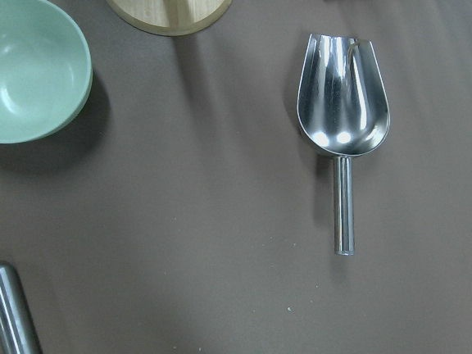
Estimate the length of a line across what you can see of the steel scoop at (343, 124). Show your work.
True span ≈ 23.4 cm
Edges: (343, 37), (343, 255)
Span in pixels = 255 - 37 = 218 px
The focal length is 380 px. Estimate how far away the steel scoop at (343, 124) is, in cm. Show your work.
Distance from the camera = focal length · true span / span in pixels = 380 · 23.4 / 218 = 40.8 cm
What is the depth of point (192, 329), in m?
0.378
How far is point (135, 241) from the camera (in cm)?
37.8
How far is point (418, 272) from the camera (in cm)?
41.6
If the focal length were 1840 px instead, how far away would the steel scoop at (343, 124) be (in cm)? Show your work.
Distance from the camera = focal length · true span / span in pixels = 1840 · 23.4 / 218 = 197.5 cm
